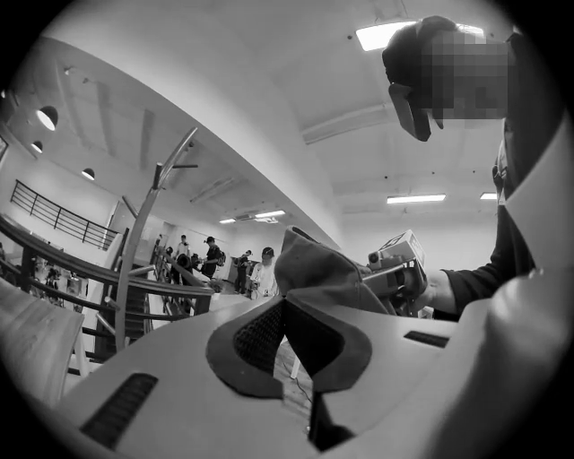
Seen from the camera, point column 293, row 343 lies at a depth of 0.088 metres.
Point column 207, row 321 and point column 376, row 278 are 0.191 metres apart.
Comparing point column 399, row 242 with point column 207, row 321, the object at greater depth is point column 399, row 242.
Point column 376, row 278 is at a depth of 0.157 metres.
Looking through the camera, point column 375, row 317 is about 0.060 metres away.
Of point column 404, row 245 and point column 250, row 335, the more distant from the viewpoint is point column 404, row 245.
